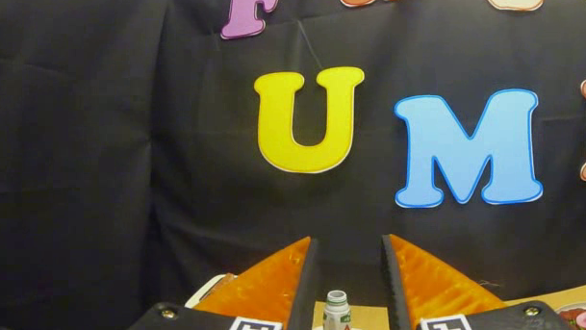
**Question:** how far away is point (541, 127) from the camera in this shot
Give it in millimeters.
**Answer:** 517 millimeters

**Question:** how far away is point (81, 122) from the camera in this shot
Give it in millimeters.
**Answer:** 692 millimeters

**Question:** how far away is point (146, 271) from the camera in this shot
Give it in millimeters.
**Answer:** 862 millimeters

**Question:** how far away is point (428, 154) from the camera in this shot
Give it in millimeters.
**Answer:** 617 millimeters

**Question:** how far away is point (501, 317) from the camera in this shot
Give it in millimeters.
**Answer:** 65 millimeters

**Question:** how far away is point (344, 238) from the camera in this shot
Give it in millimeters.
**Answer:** 711 millimeters

